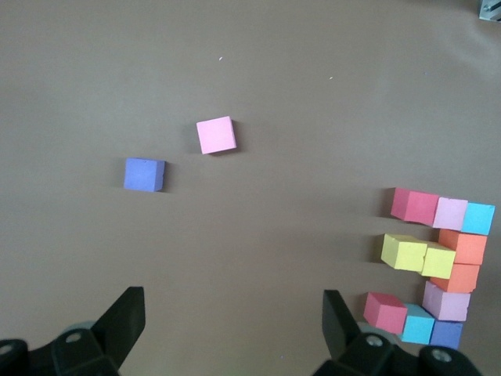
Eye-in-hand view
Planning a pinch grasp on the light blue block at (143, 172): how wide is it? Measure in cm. Around 7.0 centimeters.
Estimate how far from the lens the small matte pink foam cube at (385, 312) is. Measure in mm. Around 625 millimeters.
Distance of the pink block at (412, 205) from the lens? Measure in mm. Around 596 millimeters.
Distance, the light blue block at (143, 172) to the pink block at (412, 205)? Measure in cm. Around 52.9 centimeters.
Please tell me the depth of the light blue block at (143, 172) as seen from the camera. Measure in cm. Around 58.0 centimeters.
